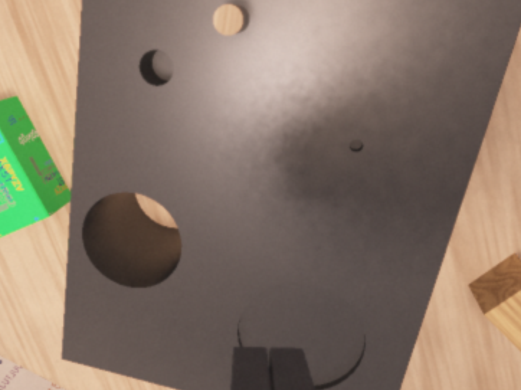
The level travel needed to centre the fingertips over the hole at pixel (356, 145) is 0.038 metres.
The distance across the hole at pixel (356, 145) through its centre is 0.005 metres.
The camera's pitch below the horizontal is 69 deg.
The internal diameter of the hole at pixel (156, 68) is 0.013 metres.
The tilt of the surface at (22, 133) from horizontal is 90 deg.
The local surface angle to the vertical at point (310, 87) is 90 deg.
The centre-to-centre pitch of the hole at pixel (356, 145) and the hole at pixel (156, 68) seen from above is 0.079 metres.
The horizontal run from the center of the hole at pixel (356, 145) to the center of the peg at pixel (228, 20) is 0.062 metres.
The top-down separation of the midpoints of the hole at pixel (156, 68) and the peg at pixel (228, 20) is 0.035 metres.
